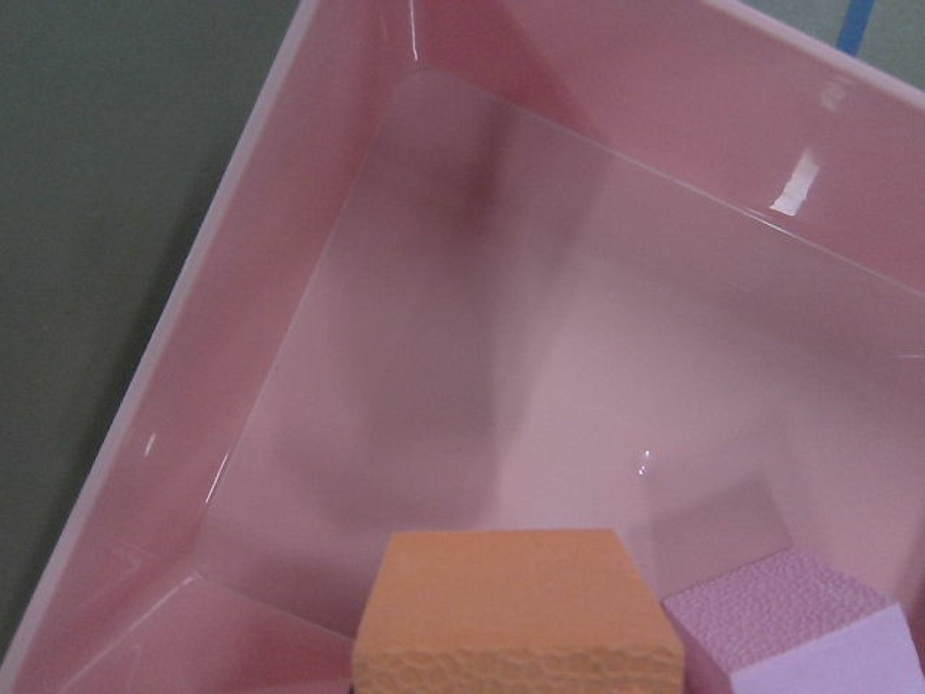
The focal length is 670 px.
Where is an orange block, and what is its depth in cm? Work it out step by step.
Position in the image: (499, 610)
Edge pixels: (366, 611), (661, 611)
Apparent size = 661 - 366 = 295 px
Actual size ≈ 5.0 cm
Distance = focal length × actual size / apparent size = 670 × 5.0 / 295 = 11.4 cm
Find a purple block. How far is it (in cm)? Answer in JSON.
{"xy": [782, 625], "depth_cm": 22.6}
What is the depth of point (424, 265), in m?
0.268
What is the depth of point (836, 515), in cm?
27.6
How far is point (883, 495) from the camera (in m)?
0.278
